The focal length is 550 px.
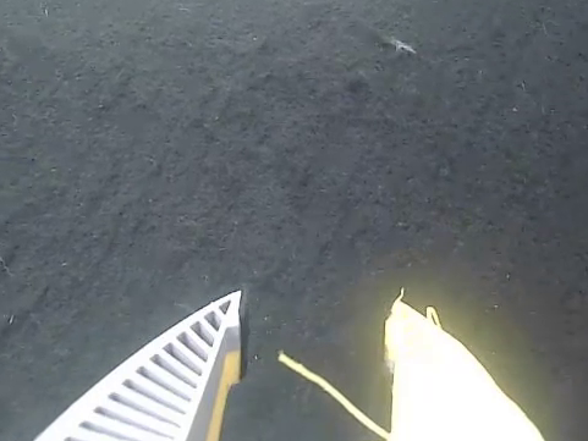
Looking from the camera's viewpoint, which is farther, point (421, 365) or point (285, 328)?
point (285, 328)

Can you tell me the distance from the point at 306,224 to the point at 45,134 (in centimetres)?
12.3

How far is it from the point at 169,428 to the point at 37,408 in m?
0.120

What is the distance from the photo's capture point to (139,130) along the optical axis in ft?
0.803

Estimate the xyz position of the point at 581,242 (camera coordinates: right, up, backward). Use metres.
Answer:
(0.109, -0.008, -0.211)

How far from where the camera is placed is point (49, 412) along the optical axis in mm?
185

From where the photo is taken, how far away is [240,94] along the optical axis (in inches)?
10.00

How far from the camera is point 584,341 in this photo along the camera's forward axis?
19.2 cm

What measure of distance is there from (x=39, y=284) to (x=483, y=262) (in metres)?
0.165

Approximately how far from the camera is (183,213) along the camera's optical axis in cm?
22.2

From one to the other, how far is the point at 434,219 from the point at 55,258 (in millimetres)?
146

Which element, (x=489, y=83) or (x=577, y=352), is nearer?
(x=577, y=352)

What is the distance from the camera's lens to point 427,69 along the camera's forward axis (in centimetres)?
26.0

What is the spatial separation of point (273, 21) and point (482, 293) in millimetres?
169

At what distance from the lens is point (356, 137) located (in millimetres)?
240

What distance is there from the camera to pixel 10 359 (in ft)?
0.637

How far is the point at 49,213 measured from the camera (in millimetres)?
224

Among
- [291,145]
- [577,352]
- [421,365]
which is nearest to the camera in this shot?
[421,365]

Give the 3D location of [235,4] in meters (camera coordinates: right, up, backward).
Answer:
(-0.031, 0.113, -0.287)

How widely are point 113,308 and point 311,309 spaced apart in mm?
71

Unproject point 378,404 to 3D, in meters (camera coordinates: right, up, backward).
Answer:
(0.027, -0.060, -0.183)

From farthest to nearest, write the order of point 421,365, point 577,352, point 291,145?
point 291,145 > point 577,352 > point 421,365

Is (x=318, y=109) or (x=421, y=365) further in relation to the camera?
(x=318, y=109)
